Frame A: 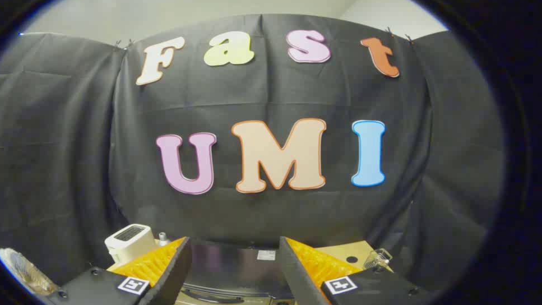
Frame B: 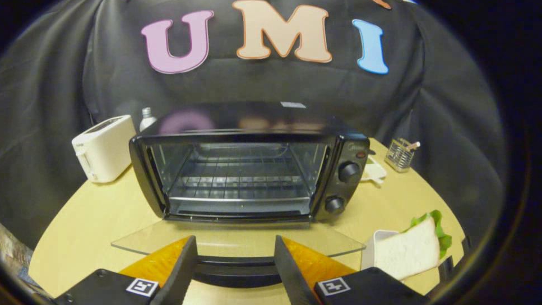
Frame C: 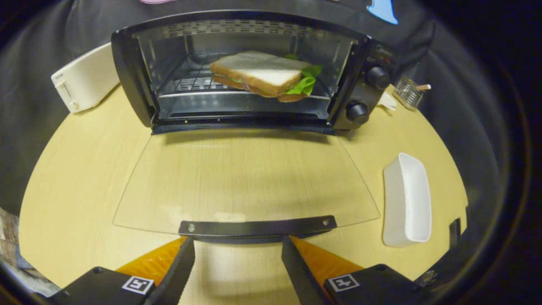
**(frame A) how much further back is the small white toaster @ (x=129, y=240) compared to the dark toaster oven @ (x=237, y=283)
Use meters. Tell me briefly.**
Around 0.135m, I think.

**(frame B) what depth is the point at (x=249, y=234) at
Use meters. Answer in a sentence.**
That's 0.278m.

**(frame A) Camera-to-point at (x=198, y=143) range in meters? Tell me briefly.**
Approximately 0.701m.

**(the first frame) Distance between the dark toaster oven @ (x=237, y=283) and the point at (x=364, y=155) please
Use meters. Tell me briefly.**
0.684m or so.

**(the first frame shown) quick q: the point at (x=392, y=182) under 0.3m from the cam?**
No

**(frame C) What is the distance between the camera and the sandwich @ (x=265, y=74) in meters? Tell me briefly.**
Looks like 0.194m.

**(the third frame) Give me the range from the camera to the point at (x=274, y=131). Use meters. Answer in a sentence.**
The depth is 0.279m.

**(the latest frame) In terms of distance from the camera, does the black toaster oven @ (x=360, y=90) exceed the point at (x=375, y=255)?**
Yes

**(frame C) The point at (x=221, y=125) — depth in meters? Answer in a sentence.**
I'd estimate 0.233m.

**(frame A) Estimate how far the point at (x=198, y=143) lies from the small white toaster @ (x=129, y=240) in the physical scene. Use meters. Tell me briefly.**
Close to 0.529m.

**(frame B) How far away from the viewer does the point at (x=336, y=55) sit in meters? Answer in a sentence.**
That's 0.582m.

